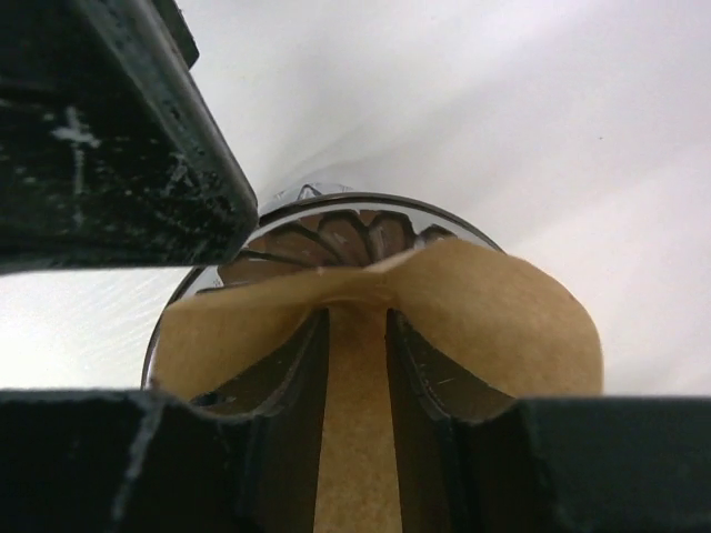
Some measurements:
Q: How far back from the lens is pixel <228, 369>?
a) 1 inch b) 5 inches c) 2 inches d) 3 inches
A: b
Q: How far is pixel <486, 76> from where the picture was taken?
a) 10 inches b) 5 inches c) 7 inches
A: a
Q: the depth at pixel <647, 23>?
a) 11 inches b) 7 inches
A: a
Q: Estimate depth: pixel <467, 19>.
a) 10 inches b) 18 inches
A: a
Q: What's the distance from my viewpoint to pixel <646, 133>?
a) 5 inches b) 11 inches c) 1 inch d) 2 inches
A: b
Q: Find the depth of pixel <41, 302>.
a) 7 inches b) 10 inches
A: b
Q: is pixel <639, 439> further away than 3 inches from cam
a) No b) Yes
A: a
